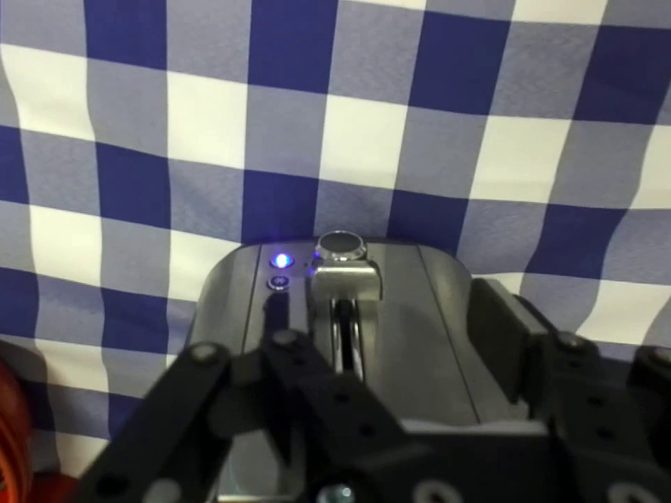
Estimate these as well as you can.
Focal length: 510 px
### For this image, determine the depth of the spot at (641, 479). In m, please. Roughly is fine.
0.08 m

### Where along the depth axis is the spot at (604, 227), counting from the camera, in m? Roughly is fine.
0.30 m

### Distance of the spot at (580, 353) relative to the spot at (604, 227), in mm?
199 mm

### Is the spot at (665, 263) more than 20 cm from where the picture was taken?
yes

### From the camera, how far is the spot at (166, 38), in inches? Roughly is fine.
10 in

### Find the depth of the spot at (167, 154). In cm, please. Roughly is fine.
28 cm

